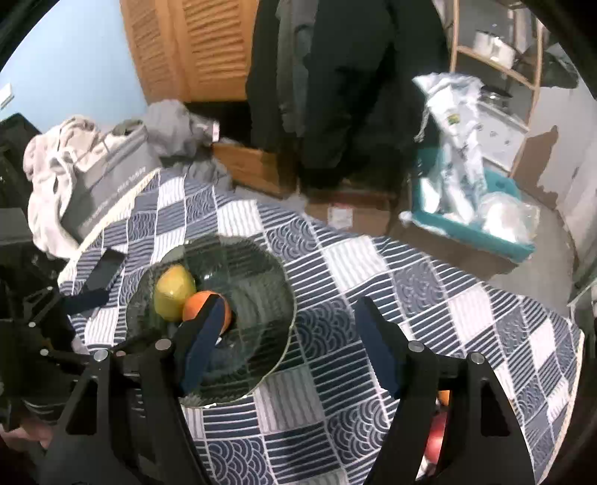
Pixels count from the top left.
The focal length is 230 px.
- camera-to-pear distance: 27.9 cm
- camera proximity the spot at (255, 360) vs the teal bin: the spot at (255, 360)
- distance camera to the spot at (449, 144): 36.6 cm
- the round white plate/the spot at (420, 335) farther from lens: round white plate not found
- the spot at (423, 198) range from camera: 42.3 cm
- pixel of the plate: (261, 269)
